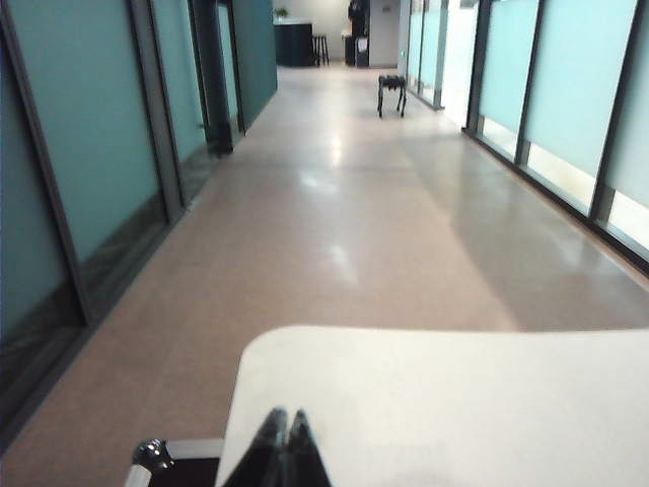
1. Does the corridor floor seen at (335, 202) fall at a range of less than 1 meter from the camera? Return a boolean.
False
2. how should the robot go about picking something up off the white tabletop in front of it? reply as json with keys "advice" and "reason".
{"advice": "don't try to grasp anything there, just keep the gripper clear of the surface", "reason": "the visible part of the tabletop is empty"}
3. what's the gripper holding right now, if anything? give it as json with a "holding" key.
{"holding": null}
4. Which one's further back, the point at (174, 310) or the point at (262, 41)? Reply in plain English.
The point at (262, 41) is farther.
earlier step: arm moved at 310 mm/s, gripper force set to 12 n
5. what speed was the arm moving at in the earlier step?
310 mm/s
6. How far away from the viewer does the point at (503, 57) sit? [m] Reply in plain English.
About 3.33 meters from the camera.
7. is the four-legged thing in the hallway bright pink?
no, it's black
